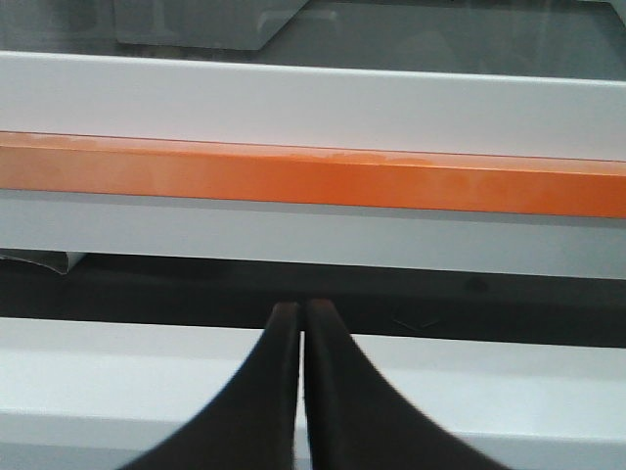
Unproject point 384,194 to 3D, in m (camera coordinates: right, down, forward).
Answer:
(0.038, -0.008, 0.217)

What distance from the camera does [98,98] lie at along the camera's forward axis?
21.9 centimetres

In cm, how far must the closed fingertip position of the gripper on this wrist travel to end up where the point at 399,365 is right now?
14.3

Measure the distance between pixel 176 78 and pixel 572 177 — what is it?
0.590ft

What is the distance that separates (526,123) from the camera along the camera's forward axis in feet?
0.744

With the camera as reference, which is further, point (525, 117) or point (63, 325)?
point (63, 325)

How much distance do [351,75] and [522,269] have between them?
0.132 metres

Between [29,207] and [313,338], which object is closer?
[313,338]

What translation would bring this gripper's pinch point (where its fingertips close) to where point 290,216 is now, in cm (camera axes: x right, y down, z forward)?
(-0.5, -2.8, 11.1)

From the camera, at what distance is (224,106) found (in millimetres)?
219

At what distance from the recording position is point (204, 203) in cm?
23.0

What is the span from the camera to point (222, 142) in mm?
227

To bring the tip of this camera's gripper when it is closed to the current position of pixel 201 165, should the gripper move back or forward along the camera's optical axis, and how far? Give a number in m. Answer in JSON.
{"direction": "forward", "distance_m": 0.093}

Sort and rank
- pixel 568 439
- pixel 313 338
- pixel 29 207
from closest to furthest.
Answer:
pixel 313 338 → pixel 568 439 → pixel 29 207

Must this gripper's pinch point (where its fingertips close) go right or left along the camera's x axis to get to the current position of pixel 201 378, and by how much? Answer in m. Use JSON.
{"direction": "left", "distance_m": 0.047}

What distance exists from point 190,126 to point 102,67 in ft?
0.146

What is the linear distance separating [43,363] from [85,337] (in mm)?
22

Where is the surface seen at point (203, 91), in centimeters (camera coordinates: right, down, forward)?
(-4.4, -5.5, 21.7)

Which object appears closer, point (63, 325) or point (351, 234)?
point (351, 234)

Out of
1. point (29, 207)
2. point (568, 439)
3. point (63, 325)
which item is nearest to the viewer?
point (568, 439)

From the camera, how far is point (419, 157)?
225 millimetres

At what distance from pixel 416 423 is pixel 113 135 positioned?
202 millimetres

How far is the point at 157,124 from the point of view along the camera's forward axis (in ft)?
0.735

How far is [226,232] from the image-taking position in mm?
237

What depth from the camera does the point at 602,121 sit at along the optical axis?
226mm

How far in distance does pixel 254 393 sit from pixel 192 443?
0.018 meters

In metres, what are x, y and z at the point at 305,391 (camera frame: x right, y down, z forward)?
(0.001, 0.038, 0.102)
